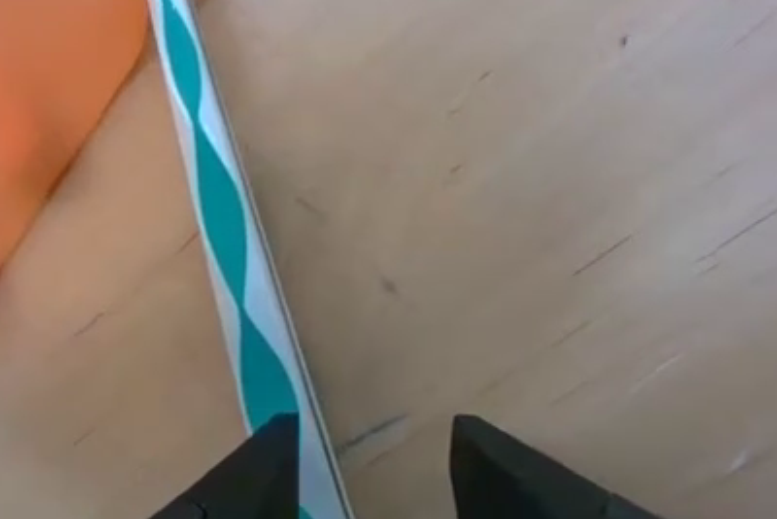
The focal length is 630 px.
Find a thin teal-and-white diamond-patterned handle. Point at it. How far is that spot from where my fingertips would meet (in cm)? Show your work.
Where the fingertips would meet: at (378, 440), depth ≈ 11.0 cm
Thin teal-and-white diamond-patterned handle: at (265, 354), depth ≈ 11.4 cm
Ahead = object depth - fingertip depth = 11.4 - 11.0 = 0.4 cm
Right of the fingertips ≈ -2.0 cm
Down from the fingertips ≈ -1.5 cm
Straight-line distance = sqrt(ahead^2 + right^2 + down^2) = sqrt(0.4^2 + (-2.0)^2 + (-1.5)^2) = 2.5 cm
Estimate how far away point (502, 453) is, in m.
0.088
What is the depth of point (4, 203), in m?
0.131
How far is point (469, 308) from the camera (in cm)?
11.2
